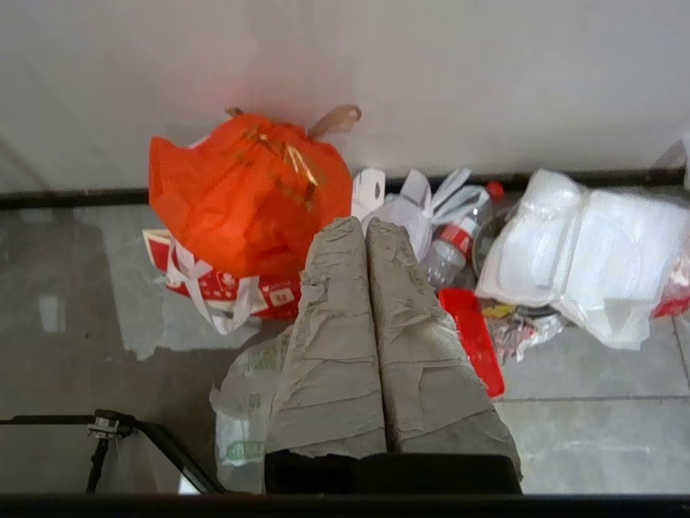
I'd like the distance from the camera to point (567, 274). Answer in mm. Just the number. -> 651
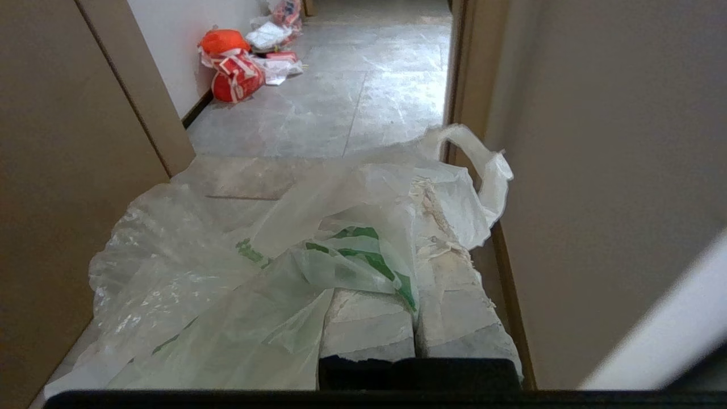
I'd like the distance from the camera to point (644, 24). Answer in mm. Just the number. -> 426
